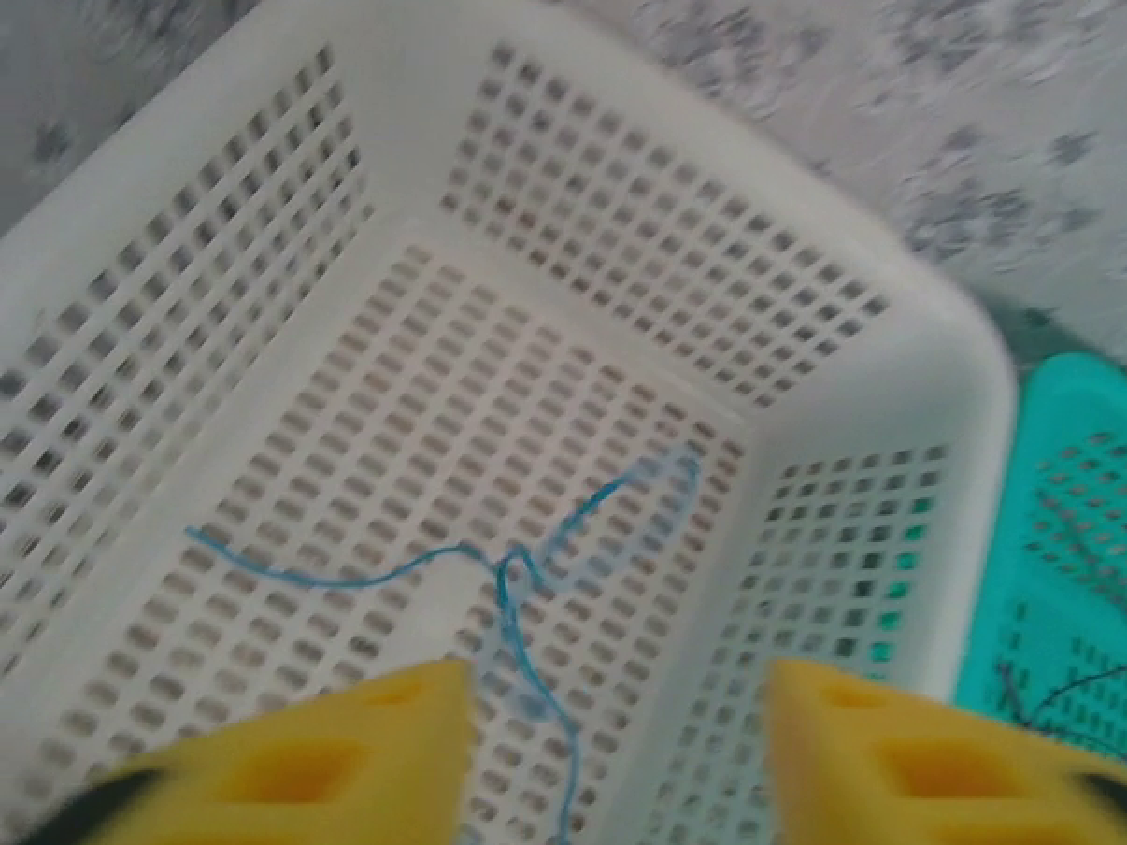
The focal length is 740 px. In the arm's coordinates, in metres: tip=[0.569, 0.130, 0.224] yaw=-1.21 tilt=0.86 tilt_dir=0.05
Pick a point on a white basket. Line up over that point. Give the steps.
White basket: at (425, 260)
Where the gripper would land: (443, 701)
Offset right in the picture ≈ -0.021 m
Offset up in the picture ≈ 0.170 m
Picture right, in the arm's axes = (cos(yaw), sin(yaw)) = (cos(-1.21), sin(-1.21)) = (0.353, -0.936)
Picture up, in the arm's axes = (-sin(yaw), cos(yaw)) = (0.936, 0.353)
Move = offset right · picture right + offset up · picture up = -0.021 · (0.353, -0.936) + 0.170 · (0.936, 0.353) = (0.152, 0.080) m
Target = tip + move = (0.569, 0.130) + (0.152, 0.080) = (0.721, 0.210) m
Length of the move = √(0.152² + 0.080²) = 0.172 m
Lined up already (within 0.02 m)? 0.172 ≥ 0.02, so no
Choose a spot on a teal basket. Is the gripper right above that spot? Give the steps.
Teal basket: at (1090, 578)
Where the gripper would land: (443, 701)
Offset right in the picture ≈ 0.301 m
Offset up in the picture ≈ 0.054 m
Picture right, in the arm's axes = (cos(yaw), sin(yaw)) = (cos(-1.21), sin(-1.21)) = (0.353, -0.936)
Picture up, in the arm's axes = (-sin(yaw), cos(yaw)) = (0.936, 0.353)
Move = offset right · picture right + offset up · picture up = 0.301 · (0.353, -0.936) + 0.054 · (0.936, 0.353) = (0.157, -0.263) m
Target = tip + move = (0.569, 0.130) + (0.157, -0.263) = (0.726, -0.133) m
Length of the move = √(0.157² + (-0.263)²) = 0.306 m
Lined up (within 0.02 m)? 0.306 ≥ 0.02, so no
